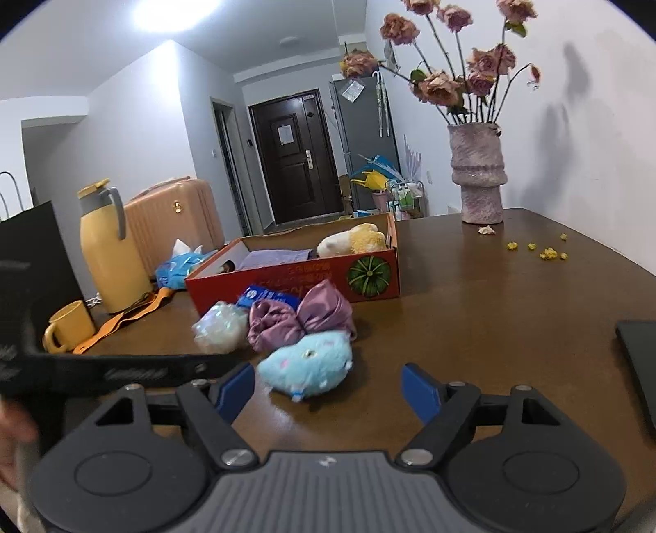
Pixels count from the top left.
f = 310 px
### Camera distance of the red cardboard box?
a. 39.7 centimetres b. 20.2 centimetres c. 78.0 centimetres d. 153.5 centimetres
a

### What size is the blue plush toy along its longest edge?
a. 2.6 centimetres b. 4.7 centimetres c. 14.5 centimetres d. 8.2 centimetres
d

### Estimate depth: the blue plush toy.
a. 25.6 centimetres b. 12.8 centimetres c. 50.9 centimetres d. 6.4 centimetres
a

